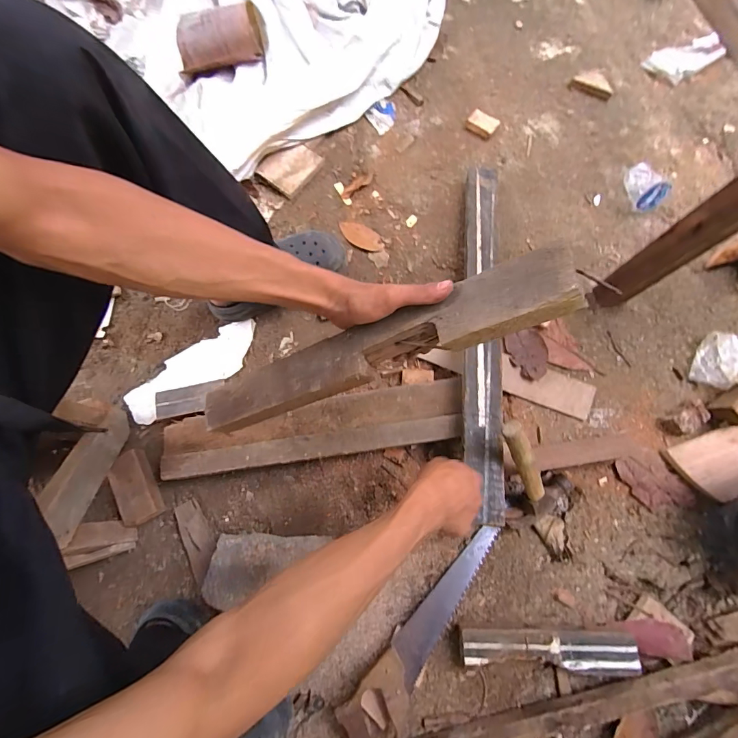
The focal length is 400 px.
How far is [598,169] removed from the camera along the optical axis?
81.2 centimetres

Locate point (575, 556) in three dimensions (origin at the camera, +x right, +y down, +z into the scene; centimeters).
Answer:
(32.3, 29.4, 61.9)

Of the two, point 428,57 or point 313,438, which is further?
point 428,57

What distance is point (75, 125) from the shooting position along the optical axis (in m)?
0.291

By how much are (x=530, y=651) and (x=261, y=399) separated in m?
0.521

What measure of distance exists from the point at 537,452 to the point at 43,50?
0.692 m

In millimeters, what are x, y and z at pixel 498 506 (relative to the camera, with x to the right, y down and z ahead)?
(184, 195, 561)

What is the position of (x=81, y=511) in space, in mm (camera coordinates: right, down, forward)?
(-415, 206, 571)

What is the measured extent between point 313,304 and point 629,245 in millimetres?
676

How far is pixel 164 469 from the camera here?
65.9 centimetres

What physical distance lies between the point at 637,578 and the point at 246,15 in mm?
1301

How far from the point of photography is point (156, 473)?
27.56 inches

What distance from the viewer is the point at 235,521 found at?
68.1cm

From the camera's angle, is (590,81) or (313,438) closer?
(313,438)

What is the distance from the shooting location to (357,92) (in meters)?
0.845

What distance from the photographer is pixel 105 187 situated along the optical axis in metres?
0.298

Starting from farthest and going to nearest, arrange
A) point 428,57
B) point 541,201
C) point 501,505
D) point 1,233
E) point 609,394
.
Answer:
point 428,57 → point 541,201 → point 609,394 → point 501,505 → point 1,233

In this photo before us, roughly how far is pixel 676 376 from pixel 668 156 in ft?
1.555

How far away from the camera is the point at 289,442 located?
658 millimetres

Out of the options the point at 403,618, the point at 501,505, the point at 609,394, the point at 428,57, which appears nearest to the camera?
the point at 501,505

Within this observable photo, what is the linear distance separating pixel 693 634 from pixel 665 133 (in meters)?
0.922

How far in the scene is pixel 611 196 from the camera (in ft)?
2.574

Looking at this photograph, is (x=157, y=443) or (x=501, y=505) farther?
(x=157, y=443)
